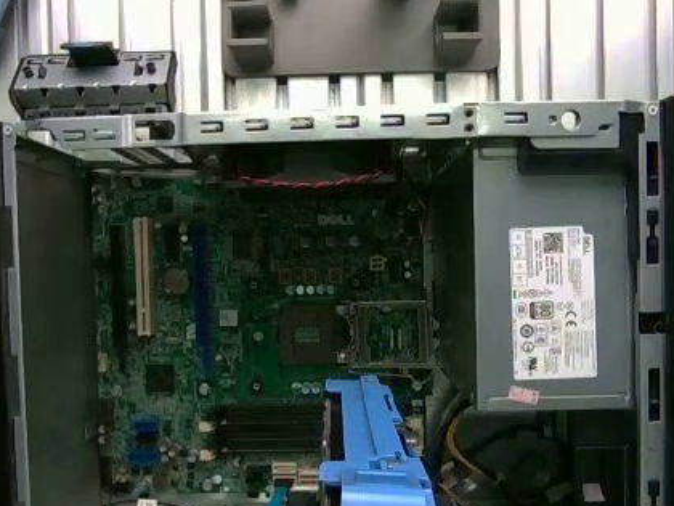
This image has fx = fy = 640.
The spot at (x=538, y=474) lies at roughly 0.465 m from the camera.
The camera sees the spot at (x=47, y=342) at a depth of 0.363 m.
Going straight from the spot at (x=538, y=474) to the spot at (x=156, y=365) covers 0.294 m.
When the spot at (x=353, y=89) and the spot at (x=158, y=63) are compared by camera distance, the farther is the spot at (x=353, y=89).
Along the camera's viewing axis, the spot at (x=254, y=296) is 0.464 m out.
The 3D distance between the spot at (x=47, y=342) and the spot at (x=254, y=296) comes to 0.149 m.
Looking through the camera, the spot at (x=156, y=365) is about 0.463 m away.
